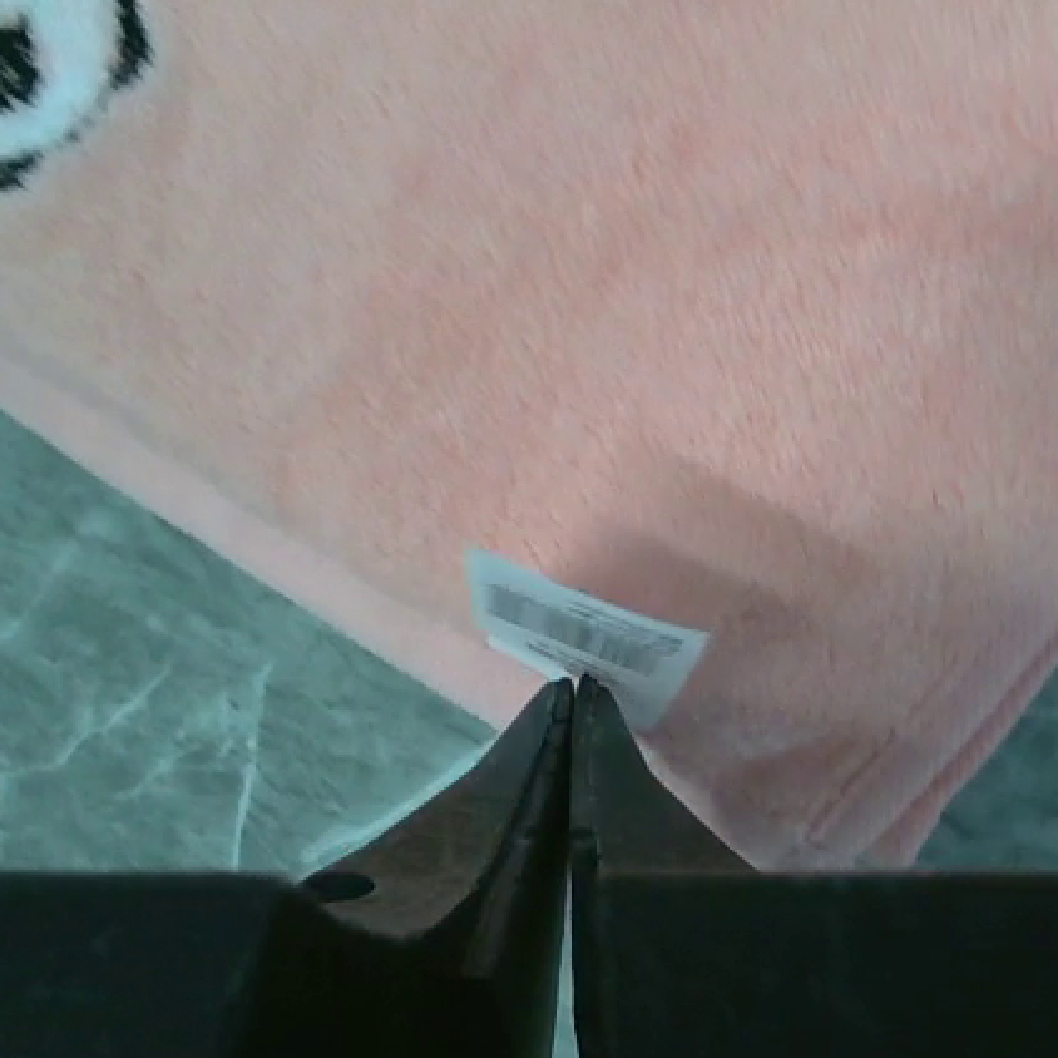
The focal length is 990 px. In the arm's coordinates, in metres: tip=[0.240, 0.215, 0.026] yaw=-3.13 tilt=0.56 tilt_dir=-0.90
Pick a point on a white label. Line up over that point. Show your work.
White label: at (565, 633)
Going straight down, the gripper lands at: (587, 688)
Offset right in the image ≈ -0.001 m
Offset up in the image ≈ 0.013 m
Image right, in the arm's axes = (cos(yaw), sin(yaw)) = (cos(-3.13), sin(-3.13)) = (-1.000, -0.012)
Image up, in the arm's axes = (-sin(yaw), cos(yaw)) = (0.012, -1.000)
Move = offset right × image right + offset up × image up = -0.001 × (-1.000, -0.012) + 0.013 × (0.012, -1.000) = (0.001, -0.013) m
Goal = tip + move = (0.240, 0.215) + (0.001, -0.013) = (0.241, 0.202) m
Length of the move = √(0.001² + (-0.013)²) = 0.013 m
Already lined up (within 0.02 m)? 0.013 < 0.02, so yes
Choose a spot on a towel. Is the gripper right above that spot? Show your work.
Towel: at (816, 324)
Going straight down, the gripper lands at: (587, 688)
Offset right in the image ≈ 0.031 m
Offset up in the image ≈ 0.058 m
Image right, in the arm's axes = (cos(yaw), sin(yaw)) = (cos(-3.13), sin(-3.13)) = (-1.000, -0.012)
Image up, in the arm's axes = (-sin(yaw), cos(yaw)) = (0.012, -1.000)
Move = offset right × image right + offset up × image up = 0.031 × (-1.000, -0.012) + 0.058 × (0.012, -1.000) = (-0.030, -0.058) m
Goal = tip + move = (0.240, 0.215) + (-0.030, -0.058) = (0.210, 0.157) m
Length of the move = √((-0.030)² + (-0.058)²) = 0.065 m
Lined up (within 0.02 m)? 0.065 ≥ 0.02, so no
